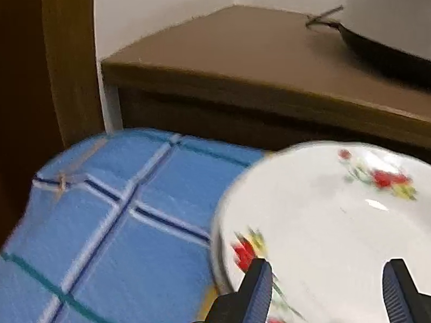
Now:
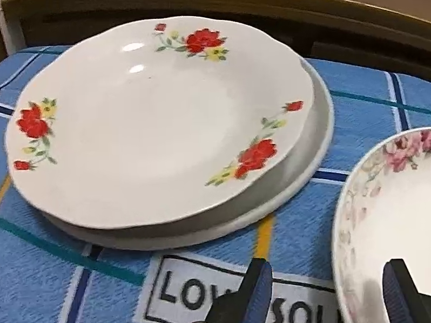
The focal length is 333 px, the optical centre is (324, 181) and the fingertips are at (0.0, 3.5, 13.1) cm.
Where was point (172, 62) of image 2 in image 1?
[364, 195]
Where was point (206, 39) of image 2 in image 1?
[392, 174]
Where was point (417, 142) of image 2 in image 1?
out of view
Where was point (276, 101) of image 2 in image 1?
out of view
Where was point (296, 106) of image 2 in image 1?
out of view
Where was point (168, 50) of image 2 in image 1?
[356, 181]
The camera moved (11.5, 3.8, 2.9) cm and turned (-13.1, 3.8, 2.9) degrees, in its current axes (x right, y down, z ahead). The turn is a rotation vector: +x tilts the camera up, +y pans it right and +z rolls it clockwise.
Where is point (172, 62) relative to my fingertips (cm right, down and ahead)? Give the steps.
Match in image 1: (364, 195)
Lens distortion: too large to triangulate
Estimated depth ≈ 20.0 cm
Right of the camera ≈ -10.4 cm
Down from the camera ≈ -8.2 cm
From the fingertips = (right, down, depth) − fingertips = (-10.4, -8.2, 20.0) − (0.0, 3.5, 13.1) = (-10.4, -11.7, 6.9) cm
Between the fingers? no
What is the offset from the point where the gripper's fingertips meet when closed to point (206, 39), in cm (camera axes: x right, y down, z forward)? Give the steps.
Match in image 1: (392, 174)
Lens distortion: too large to triangulate
Estimated depth ≈ 20.6 cm
Right of the camera ≈ -8.2 cm
Down from the camera ≈ -10.0 cm
From the fingertips = (right, down, depth) − fingertips = (-8.2, -10.0, 20.6) − (0.0, 3.5, 13.1) = (-8.2, -13.5, 7.5) cm
Between the fingers? no
